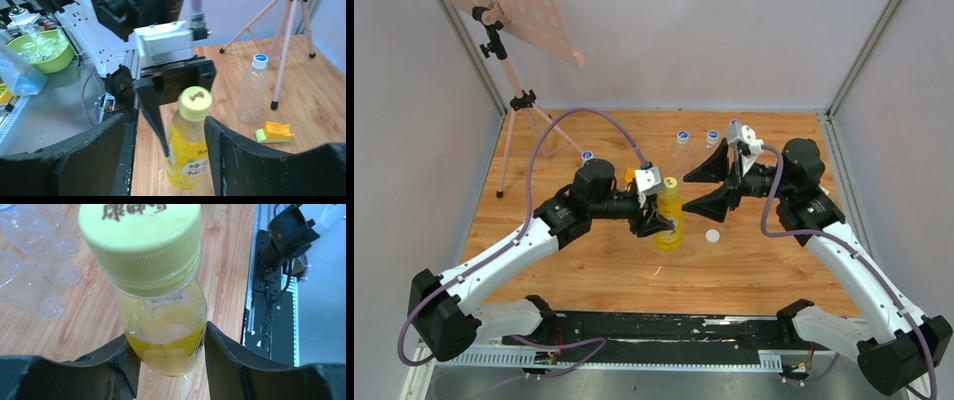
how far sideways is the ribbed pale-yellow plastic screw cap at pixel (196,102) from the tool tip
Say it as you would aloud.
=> Right three centimetres
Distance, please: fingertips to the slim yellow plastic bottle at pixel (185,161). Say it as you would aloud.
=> Nine centimetres
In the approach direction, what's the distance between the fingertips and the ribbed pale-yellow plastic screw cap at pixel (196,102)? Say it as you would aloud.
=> Two centimetres
